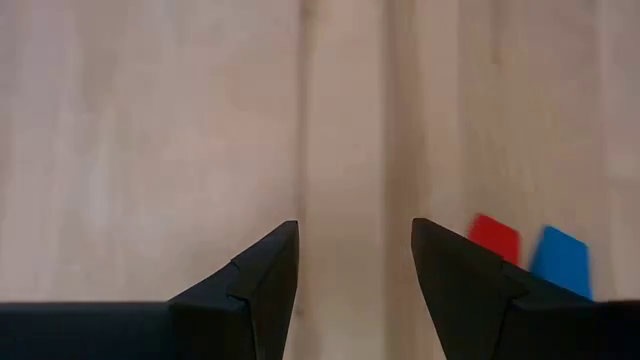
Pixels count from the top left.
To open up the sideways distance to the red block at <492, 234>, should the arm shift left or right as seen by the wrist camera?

left

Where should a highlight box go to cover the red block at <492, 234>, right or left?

right

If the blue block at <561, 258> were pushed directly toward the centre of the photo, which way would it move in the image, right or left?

left

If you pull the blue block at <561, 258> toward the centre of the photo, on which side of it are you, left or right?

left

